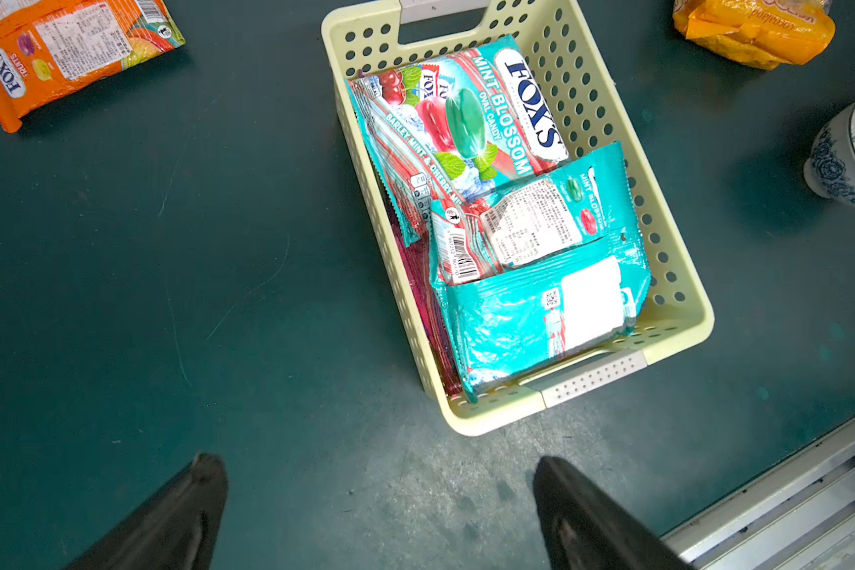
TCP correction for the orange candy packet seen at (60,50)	10.5 in to the left; 5.0 in up
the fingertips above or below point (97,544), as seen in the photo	above
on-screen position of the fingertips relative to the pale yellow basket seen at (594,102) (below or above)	below
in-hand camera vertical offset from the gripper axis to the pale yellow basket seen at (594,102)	3.6 in up
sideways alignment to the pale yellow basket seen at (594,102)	6.9 in to the right
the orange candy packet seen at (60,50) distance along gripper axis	10.6 in
